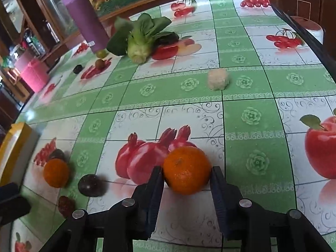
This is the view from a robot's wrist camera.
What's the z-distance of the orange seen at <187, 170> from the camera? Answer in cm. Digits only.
10.5
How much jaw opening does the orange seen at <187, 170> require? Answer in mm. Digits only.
32
